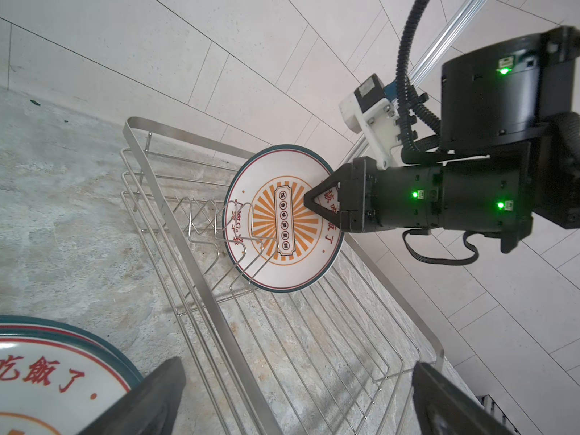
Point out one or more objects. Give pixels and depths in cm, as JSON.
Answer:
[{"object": "lettered plate", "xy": [17, 376], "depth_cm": 15.0}, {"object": "sunburst plate", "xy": [285, 222], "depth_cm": 33.3}]

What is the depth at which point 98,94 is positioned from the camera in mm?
438

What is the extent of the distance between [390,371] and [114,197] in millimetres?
502

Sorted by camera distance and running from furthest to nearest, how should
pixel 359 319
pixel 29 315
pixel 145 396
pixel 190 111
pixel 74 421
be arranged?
pixel 190 111 → pixel 359 319 → pixel 29 315 → pixel 74 421 → pixel 145 396

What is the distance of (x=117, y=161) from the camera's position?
38.6 centimetres

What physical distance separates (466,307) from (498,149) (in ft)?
2.052

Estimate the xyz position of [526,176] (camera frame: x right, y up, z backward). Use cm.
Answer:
(16.5, 2.6, -16.5)

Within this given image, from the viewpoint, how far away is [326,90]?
664 mm

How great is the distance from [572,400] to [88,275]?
89.9cm

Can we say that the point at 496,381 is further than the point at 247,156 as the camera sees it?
Yes

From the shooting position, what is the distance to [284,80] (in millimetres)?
592

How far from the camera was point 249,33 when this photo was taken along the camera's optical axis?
493 mm

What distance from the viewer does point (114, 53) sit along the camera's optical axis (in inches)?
16.45

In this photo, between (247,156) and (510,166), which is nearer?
(510,166)

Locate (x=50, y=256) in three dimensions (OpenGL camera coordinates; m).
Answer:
(-0.228, -0.034, -0.237)

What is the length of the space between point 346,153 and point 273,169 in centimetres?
60.3

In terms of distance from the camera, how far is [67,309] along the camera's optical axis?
0.213 meters

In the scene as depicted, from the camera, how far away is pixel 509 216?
17.1 cm
